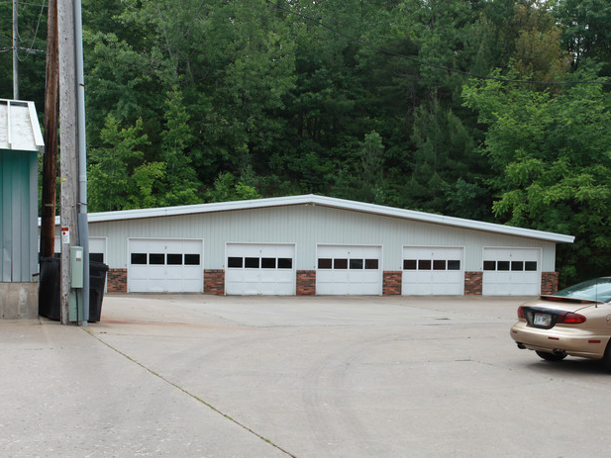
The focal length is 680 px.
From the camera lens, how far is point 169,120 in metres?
43.0

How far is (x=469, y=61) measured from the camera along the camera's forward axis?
161 ft

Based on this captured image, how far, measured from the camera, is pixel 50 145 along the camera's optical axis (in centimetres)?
1427

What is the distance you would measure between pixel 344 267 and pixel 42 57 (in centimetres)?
3351

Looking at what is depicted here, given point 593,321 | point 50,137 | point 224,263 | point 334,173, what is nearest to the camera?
point 593,321

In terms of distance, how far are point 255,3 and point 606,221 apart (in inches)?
1129

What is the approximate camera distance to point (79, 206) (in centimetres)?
1286

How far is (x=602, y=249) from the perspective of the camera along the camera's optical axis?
37.5 meters

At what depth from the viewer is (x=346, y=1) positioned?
58139mm

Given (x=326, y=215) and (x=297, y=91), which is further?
(x=297, y=91)

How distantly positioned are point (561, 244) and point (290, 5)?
1289 inches

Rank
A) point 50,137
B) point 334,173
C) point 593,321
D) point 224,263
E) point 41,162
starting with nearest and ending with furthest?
point 593,321 < point 50,137 < point 224,263 < point 41,162 < point 334,173

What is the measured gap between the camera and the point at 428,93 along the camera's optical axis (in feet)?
172

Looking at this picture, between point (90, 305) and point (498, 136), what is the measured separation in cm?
2910

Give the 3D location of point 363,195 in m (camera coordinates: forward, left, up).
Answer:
(43.39, -3.74, 2.15)

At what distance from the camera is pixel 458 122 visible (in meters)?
43.1

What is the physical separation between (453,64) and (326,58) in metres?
10.6

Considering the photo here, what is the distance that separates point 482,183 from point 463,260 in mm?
14762

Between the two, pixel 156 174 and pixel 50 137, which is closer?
pixel 50 137

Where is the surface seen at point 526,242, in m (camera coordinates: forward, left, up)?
(29.95, -9.76, -0.61)

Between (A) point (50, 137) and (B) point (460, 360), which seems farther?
(A) point (50, 137)

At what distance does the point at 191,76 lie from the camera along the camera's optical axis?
1813 inches

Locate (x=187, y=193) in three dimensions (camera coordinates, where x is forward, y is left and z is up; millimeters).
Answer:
(41756, 7240, 2191)
